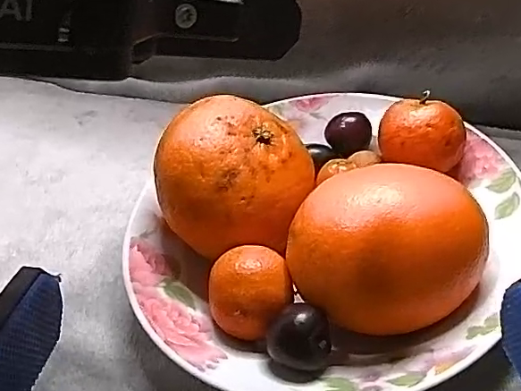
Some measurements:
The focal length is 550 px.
Accounting for perspective, the smaller of the dark round fruit @ x=300, y=338 and the large orange @ x=390, y=242 is the dark round fruit.
Moving the dark round fruit @ x=300, y=338 over to the floral plate @ x=166, y=277 requires a horizontal shift in the frame to the left.
Sliding the dark round fruit @ x=300, y=338 over to the large orange @ x=390, y=242 would move it in the image in this vertical direction: up.
To reach the large orange @ x=390, y=242, the floral plate @ x=166, y=277 would have to move horizontally in the image, toward the right.
